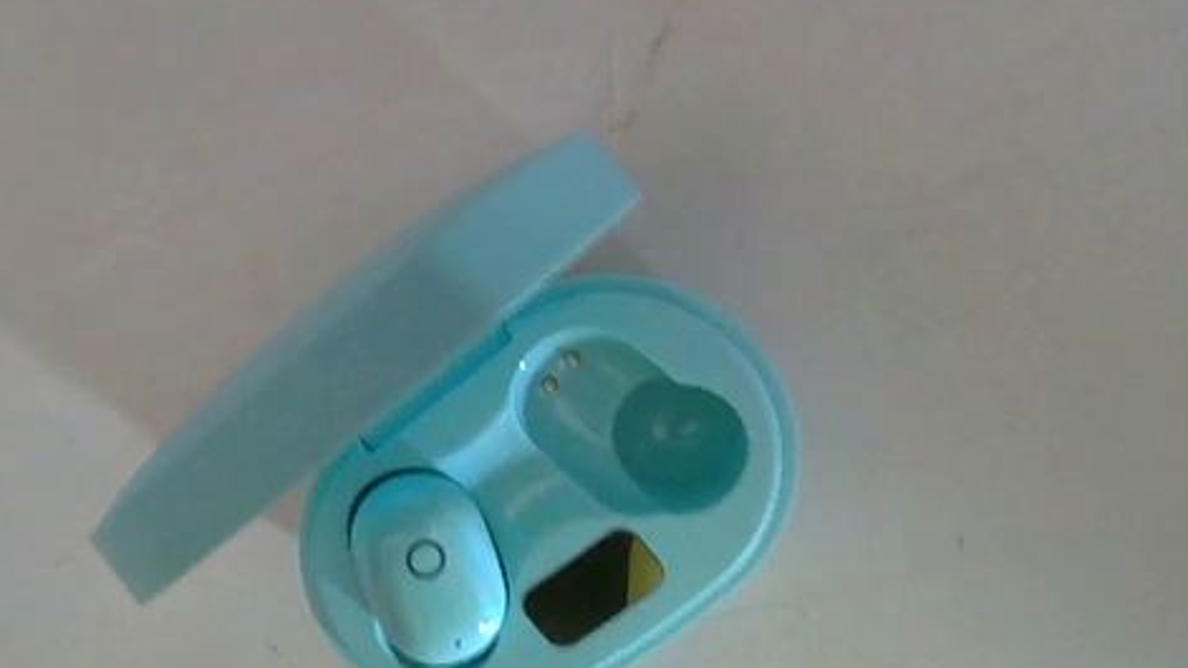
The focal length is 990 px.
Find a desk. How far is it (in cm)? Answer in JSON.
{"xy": [984, 109], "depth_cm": 11.0}
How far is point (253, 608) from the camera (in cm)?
13.6
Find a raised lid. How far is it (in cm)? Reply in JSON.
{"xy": [351, 386], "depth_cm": 7.3}
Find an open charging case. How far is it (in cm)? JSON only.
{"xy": [745, 525], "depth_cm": 10.5}
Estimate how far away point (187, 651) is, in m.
0.138
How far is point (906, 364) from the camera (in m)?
0.116
